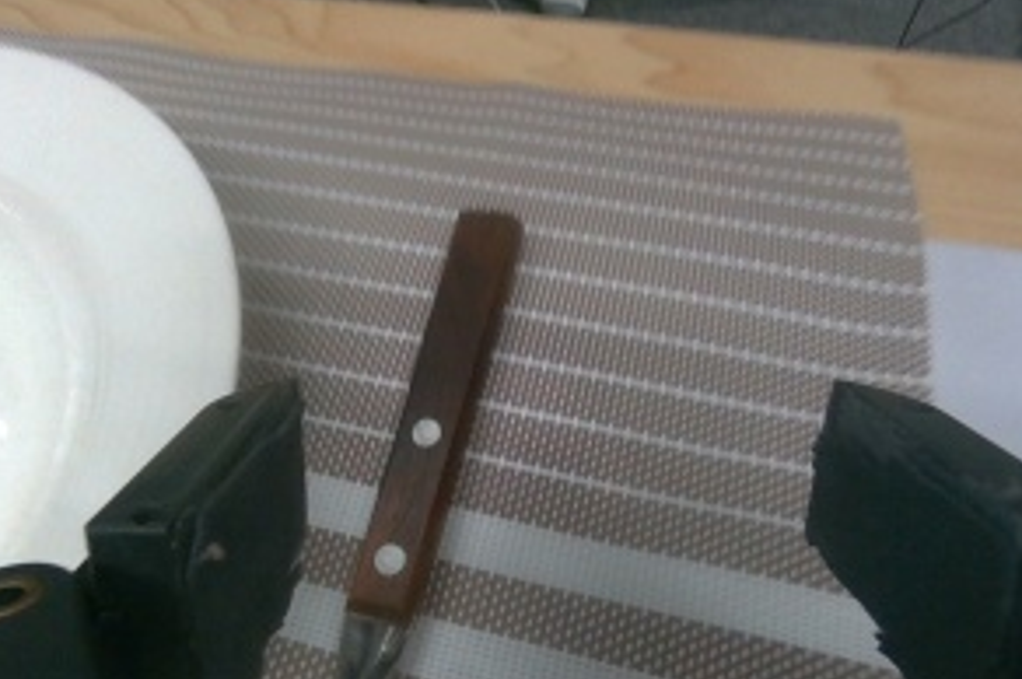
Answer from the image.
1. The location of the striped placemat seen at x=649, y=670: how do I move the handle seen at x=397, y=551 there, using the camera's left/right, up/down and forward/back? Use cm. Positive means left and up and forward.
[-4.7, -2.0, -0.7]
2. In this gripper camera view, is the handle too wide to fit between fingers that open to 3 centimeters? Write 1 for yes and 0 for no.
0
